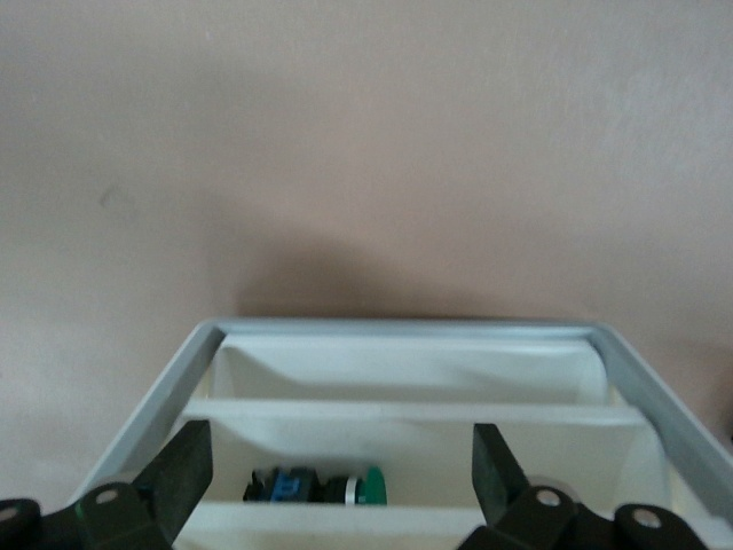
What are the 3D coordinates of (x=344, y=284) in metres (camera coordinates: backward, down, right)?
(-0.307, 0.003, -0.018)

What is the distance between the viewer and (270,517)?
0.183 metres

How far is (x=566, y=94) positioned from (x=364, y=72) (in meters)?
0.114

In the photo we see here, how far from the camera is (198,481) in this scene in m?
0.139

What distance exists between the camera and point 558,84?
24.5 cm

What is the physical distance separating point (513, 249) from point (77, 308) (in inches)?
12.54

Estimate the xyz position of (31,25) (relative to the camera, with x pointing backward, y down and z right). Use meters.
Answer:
(-0.252, -0.145, -0.193)

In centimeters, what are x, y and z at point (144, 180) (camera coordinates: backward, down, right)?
(-28.5, -6.4, -14.6)

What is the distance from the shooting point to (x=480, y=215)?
0.280m

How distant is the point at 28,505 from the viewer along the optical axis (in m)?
0.099

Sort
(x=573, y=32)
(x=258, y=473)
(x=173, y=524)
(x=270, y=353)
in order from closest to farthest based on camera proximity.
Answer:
1. (x=173, y=524)
2. (x=573, y=32)
3. (x=258, y=473)
4. (x=270, y=353)

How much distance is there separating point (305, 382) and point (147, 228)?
15.0 centimetres

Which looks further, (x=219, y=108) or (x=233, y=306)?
(x=233, y=306)

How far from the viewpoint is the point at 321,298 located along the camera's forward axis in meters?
0.312

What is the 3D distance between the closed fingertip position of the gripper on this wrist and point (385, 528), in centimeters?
4.3

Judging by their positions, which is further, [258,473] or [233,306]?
[233,306]

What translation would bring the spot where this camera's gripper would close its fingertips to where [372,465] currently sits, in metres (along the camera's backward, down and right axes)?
(-0.089, 0.044, 0.012)

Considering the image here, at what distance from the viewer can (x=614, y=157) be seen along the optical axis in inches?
10.21

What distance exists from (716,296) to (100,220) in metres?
0.416

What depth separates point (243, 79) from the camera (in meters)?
0.256

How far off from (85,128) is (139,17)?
7.7 cm

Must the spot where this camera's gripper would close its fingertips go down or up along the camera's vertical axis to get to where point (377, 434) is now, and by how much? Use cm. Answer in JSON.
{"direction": "down", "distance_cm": 2.3}

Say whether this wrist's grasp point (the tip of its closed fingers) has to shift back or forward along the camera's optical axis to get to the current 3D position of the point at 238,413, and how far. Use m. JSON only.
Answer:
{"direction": "forward", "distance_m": 0.077}

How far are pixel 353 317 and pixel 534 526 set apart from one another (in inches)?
9.03

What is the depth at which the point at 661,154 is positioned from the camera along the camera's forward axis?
25.7 centimetres

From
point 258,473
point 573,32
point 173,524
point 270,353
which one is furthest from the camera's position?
point 270,353

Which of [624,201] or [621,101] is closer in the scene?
[621,101]
